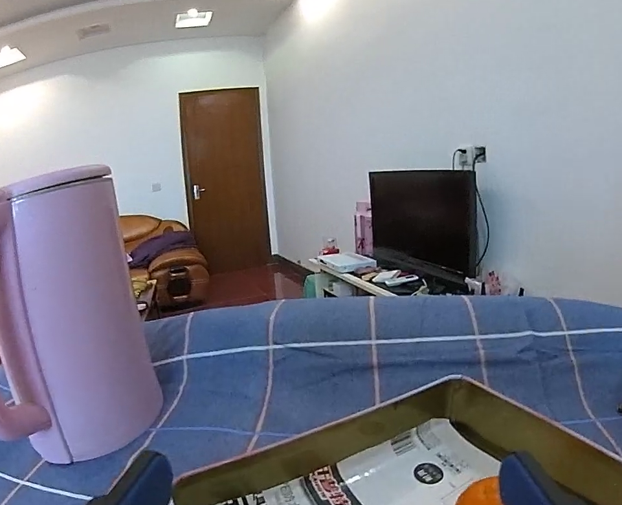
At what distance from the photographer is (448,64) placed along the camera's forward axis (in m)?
1.684

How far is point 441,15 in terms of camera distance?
1652 millimetres

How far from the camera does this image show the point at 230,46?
4069 mm

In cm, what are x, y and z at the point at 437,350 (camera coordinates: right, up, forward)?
(10.5, -8.0, 31.1)

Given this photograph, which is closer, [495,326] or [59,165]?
[495,326]

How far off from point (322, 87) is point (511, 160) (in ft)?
6.331

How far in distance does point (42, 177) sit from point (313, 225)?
10.474ft

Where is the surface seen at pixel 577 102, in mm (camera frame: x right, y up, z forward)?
(899, 590, 1100)

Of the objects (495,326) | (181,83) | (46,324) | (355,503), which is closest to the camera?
(355,503)

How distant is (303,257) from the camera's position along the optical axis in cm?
370.6

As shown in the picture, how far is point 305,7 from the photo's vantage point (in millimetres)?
3066

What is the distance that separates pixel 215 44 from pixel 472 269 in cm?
391.2

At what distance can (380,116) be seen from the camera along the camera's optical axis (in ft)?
7.468

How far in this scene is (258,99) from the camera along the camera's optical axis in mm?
4260

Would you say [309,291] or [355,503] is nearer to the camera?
[355,503]

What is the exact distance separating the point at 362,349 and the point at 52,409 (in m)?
0.256

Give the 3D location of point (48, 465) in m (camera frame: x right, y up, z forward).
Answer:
(-0.215, -0.154, 0.231)

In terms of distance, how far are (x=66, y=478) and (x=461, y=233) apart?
1578 mm

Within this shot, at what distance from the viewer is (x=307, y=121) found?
10.805ft

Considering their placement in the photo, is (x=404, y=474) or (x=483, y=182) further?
(x=483, y=182)

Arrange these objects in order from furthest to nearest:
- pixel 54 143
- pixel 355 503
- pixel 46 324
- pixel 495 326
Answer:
pixel 54 143, pixel 495 326, pixel 46 324, pixel 355 503

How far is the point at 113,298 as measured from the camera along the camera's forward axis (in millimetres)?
274

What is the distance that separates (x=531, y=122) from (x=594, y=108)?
290 millimetres
